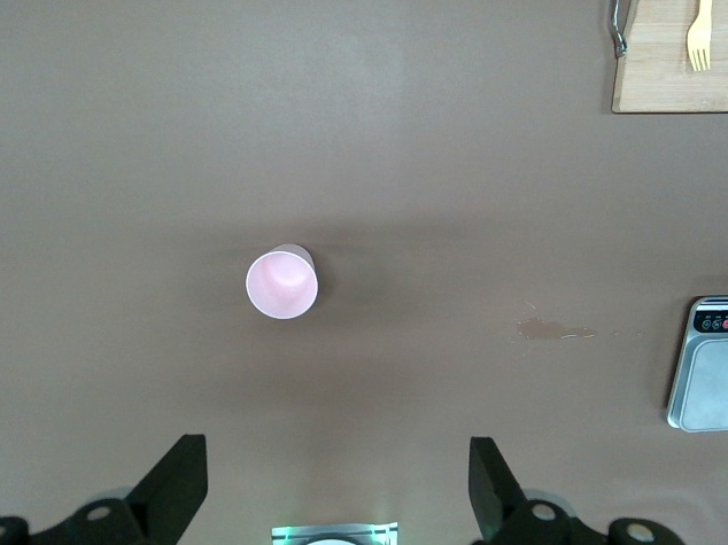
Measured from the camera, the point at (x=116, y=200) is 521 millimeters away.
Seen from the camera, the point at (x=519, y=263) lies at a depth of 572 millimeters.
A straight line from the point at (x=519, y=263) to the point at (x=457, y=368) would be 167 millimeters long.
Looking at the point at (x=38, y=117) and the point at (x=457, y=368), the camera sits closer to the point at (x=38, y=117).
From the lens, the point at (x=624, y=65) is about 505 millimeters away.
